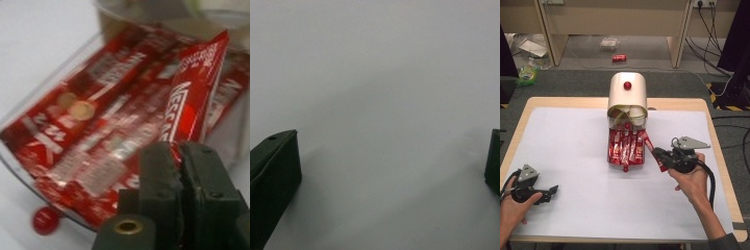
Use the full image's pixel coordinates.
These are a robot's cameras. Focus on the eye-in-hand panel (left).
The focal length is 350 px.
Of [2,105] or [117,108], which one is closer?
[117,108]

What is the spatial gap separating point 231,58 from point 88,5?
32.4 cm

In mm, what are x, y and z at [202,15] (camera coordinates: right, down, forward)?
(42, -59, 190)

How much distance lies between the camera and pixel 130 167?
0.19 m

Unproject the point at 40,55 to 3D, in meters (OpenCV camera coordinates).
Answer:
(-0.097, -0.081, 0.416)

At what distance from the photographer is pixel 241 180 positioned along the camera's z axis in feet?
0.82

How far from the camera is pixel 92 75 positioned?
254 mm

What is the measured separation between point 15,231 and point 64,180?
7.1cm

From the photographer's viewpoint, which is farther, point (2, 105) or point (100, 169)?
point (2, 105)

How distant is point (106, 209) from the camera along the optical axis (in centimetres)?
18.3

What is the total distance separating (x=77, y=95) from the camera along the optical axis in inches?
9.77

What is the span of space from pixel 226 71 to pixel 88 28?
0.894 feet

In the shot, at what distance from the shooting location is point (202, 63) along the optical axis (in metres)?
0.15

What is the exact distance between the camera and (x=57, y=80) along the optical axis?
9.70 inches

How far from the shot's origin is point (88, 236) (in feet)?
0.76

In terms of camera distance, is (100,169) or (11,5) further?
(11,5)

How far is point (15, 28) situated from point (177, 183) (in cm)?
44.4
